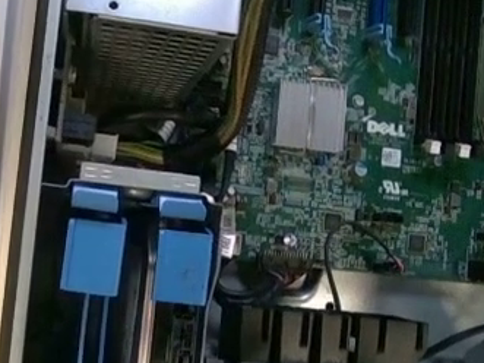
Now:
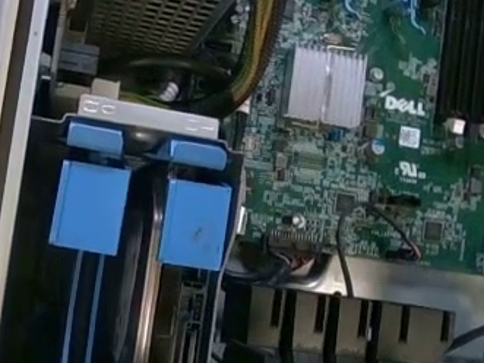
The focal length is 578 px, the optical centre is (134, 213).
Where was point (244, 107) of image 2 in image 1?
[232, 146]
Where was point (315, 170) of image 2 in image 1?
[303, 192]
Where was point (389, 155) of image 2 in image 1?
[373, 175]
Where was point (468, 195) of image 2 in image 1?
[449, 208]
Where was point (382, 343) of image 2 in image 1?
[362, 353]
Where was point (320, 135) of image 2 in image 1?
[308, 160]
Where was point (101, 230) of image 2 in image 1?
[103, 277]
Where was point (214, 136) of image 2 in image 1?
[196, 191]
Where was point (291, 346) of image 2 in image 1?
[279, 359]
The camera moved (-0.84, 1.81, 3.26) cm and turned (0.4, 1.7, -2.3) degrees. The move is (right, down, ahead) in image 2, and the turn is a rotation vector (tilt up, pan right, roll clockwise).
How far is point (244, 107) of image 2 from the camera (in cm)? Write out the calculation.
In image 1: (232, 146)
Lens distortion: small
With the camera's turn undone = (232, 146) rotated by (-0.4, -1.7, 2.3) degrees = (217, 154)
Disparity in y = 154 - 107 = 47 px
Pixels from centre = 154 - 213 = -59 px
Depth = (focal length * move down - pixels from centre * move ahead) / disparity = (578 * 1.81 - (-59) * 3.26) / 47 = (1046.18 - (-192.34)) / 47 = 1238.52 / 47 = 26.4 cm
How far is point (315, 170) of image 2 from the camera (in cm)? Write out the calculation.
In image 1: (303, 192)
Lens distortion: small
With the camera's turn undone = (303, 192) rotated by (-0.4, -1.7, 2.3) degrees = (285, 203)
Disparity in y = 203 - 170 = 33 px
Pixels from centre = 203 - 213 = -10 px
Depth = (focal length * move down - pixels from centre * move ahead) / disparity = (578 * 1.81 - (-10) * 3.26) / 33 = (1046.18 - (-32.6)) / 33 = 1078.78 / 33 = 32.7 cm
